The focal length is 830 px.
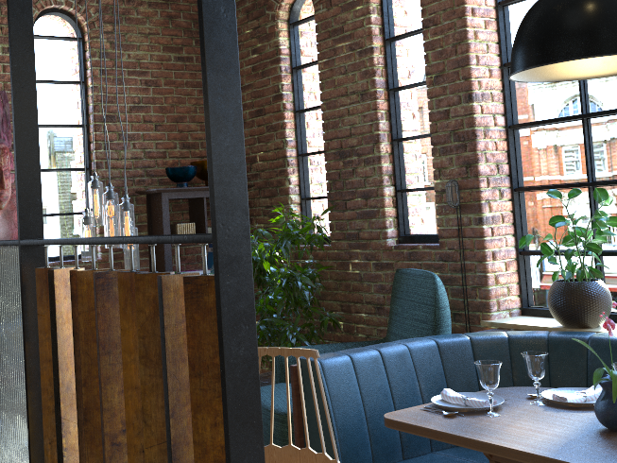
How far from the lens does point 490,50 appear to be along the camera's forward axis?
466cm

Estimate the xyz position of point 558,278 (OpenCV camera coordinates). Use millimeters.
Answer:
(1286, 235, 4595)

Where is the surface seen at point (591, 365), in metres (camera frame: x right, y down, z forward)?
(1.22, 0.57, 3.91)

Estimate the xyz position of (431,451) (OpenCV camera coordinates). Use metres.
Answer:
(0.53, 0.96, 3.86)

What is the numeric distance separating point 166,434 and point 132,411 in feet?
0.47

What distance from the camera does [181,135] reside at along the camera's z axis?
6.10 meters

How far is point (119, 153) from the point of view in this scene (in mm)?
5795

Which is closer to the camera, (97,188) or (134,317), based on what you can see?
(134,317)

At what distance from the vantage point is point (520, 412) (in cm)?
327

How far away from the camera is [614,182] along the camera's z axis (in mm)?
4270

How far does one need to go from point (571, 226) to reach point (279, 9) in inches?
106

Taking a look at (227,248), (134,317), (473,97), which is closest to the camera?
(227,248)

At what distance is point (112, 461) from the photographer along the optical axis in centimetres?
131

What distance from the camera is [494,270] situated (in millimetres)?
4618

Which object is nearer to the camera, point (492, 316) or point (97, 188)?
point (97, 188)

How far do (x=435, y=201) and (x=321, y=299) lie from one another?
1102mm

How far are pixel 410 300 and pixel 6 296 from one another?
3.08m

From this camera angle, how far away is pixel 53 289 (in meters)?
1.45

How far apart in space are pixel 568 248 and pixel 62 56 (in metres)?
3.55

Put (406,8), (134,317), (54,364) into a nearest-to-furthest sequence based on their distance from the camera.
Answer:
(134,317), (54,364), (406,8)

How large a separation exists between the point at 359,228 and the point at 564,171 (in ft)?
4.29

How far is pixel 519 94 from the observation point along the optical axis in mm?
4682

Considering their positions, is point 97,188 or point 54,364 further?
point 97,188
